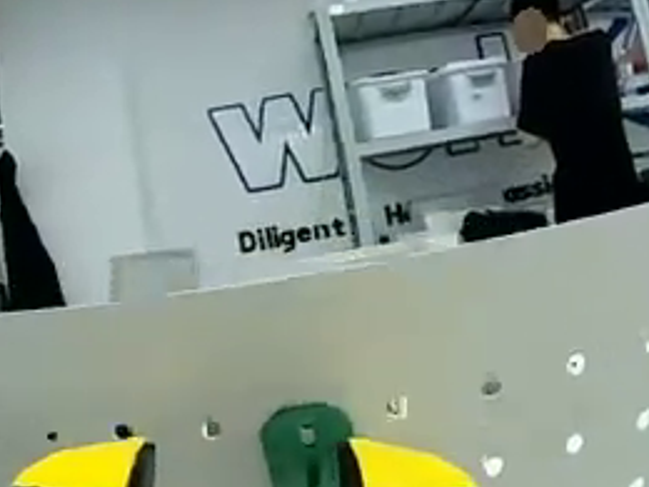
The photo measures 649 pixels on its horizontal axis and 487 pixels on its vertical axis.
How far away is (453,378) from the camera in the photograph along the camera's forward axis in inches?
5.27

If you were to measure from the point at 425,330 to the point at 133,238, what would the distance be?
251.8 cm

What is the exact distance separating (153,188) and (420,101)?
53.93 inches

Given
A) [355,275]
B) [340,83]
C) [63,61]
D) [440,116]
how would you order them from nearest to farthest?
1. [355,275]
2. [340,83]
3. [440,116]
4. [63,61]

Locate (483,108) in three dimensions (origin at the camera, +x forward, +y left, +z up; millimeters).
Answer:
(2114, -681, 549)

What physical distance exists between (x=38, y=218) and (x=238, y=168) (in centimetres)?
106.6

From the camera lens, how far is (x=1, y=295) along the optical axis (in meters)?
2.287

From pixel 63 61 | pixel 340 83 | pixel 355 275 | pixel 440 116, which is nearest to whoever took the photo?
pixel 355 275

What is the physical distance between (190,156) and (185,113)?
21.9 cm

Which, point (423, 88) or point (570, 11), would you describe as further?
point (570, 11)

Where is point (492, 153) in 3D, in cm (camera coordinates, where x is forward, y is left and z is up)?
(254.3, -85.6, 43.2)

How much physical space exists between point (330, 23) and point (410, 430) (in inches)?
78.78

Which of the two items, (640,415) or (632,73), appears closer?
(640,415)

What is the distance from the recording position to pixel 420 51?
2.518 metres

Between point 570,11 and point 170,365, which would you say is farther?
point 570,11

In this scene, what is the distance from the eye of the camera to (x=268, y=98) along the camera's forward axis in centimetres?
254.6

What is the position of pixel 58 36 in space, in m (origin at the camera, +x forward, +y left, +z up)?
(2.360, 1.372, 1.083)

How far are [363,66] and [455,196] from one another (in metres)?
0.782

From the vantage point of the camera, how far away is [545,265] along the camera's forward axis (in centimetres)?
13.1

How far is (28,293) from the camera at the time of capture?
2.274 meters

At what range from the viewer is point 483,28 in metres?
2.533

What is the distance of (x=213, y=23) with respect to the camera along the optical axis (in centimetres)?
249.4

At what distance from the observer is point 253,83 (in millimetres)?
2535
